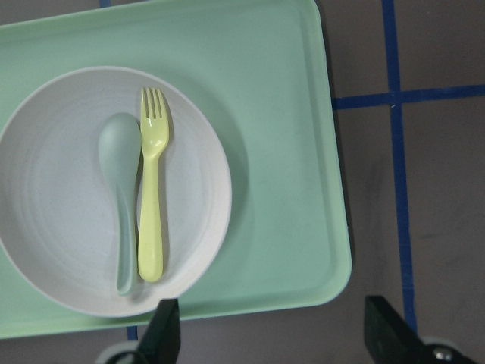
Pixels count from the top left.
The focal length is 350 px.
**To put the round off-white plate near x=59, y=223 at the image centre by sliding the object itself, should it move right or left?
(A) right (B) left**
A

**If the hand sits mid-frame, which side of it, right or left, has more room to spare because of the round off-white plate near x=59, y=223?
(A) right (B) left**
A

